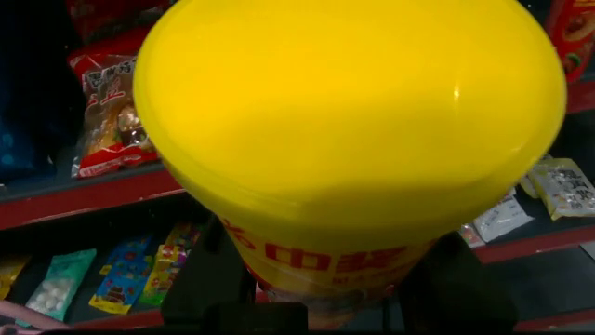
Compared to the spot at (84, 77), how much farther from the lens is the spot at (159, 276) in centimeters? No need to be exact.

26 cm

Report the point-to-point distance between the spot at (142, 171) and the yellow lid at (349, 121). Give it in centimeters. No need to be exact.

48 cm

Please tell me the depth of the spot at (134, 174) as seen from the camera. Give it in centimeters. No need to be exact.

46 cm

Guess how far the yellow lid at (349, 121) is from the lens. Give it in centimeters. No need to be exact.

5 cm

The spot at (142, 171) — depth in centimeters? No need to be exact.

46 cm

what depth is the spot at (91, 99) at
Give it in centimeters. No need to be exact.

51 cm

